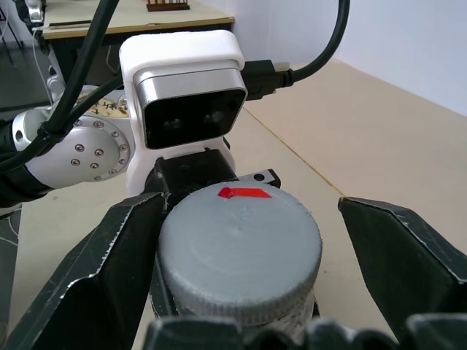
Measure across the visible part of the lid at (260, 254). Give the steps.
Physical size ~ 4.6 cm
Edges: (160, 237), (319, 265)
Size in pixels = sqrt((319 - 160)**2 + (265 - 237)**2) = 161 px
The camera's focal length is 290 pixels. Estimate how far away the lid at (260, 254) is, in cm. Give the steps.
Distance = focal length * physical size / size in pixels = 290 * 4.6 / 161 = 8.3 cm
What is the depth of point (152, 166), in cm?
16.4
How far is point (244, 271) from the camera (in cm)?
7.6
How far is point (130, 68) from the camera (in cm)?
11.0
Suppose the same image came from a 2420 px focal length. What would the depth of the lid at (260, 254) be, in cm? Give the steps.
Distance = focal length * physical size / size in pixels = 2420 * 4.6 / 161 = 69.1 cm
